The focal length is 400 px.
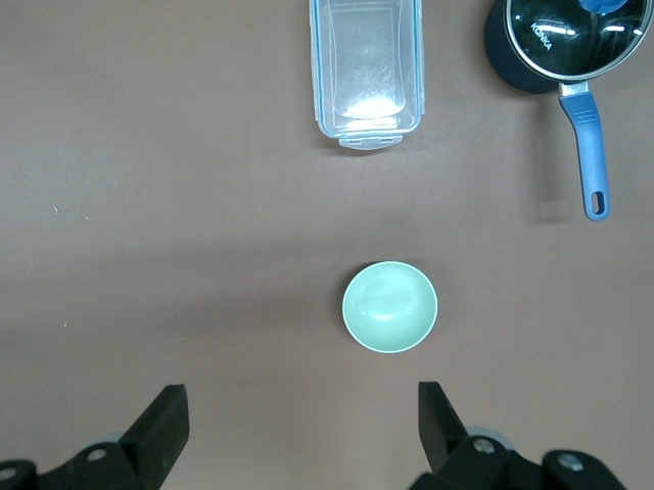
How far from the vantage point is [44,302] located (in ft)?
2.06

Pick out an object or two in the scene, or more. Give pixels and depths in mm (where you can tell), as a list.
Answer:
- clear plastic lidded box [365,65]
- blue handle [589,145]: 485 mm

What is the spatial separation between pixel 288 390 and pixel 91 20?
62.8cm

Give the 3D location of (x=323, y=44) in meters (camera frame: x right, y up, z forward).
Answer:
(-0.008, 0.265, 0.516)

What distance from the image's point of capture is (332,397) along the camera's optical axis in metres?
0.64

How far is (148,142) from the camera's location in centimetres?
58.7

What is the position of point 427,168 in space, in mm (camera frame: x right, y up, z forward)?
(145, 115, 585)

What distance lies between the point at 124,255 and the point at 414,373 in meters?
0.50

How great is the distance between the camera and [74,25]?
1.849ft

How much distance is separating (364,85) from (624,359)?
0.59 meters

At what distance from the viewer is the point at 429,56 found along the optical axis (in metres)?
0.56

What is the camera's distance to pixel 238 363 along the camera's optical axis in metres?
0.64

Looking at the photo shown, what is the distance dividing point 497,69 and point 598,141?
16.6 cm

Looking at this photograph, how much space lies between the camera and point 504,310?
617mm

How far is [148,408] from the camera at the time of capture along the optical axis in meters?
0.13

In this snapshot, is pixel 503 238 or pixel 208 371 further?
pixel 208 371

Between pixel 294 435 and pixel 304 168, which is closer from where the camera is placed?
pixel 304 168
